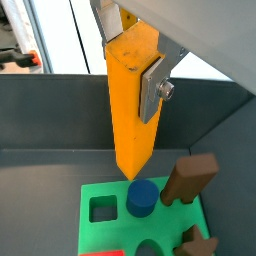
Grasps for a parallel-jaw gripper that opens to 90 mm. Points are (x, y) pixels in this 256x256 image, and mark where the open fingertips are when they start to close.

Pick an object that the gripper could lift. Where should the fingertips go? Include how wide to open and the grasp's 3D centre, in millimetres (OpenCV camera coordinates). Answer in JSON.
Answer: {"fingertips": [[138, 177], [142, 227]], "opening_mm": 67, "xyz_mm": [28, 98, 281]}

